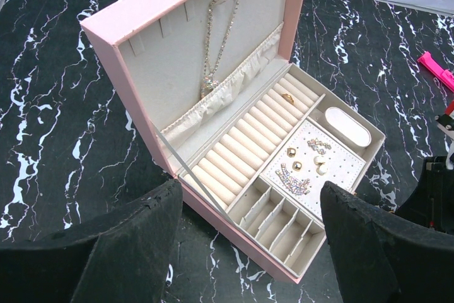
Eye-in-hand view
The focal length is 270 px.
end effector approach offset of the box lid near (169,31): 11.0 centimetres
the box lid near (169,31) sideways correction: 5.9 centimetres left
